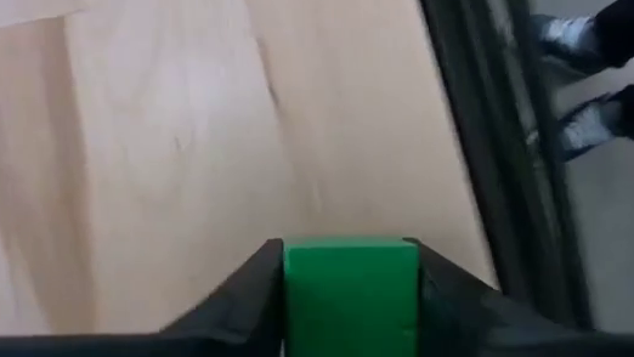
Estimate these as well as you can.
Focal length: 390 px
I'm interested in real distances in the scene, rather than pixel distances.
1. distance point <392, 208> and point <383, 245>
3.5 cm.
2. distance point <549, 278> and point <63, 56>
16.2 cm.
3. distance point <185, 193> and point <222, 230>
1.5 cm.
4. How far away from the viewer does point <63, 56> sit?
10.9 cm.
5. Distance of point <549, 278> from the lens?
12.8 cm.
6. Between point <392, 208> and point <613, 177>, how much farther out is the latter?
70.2 cm.
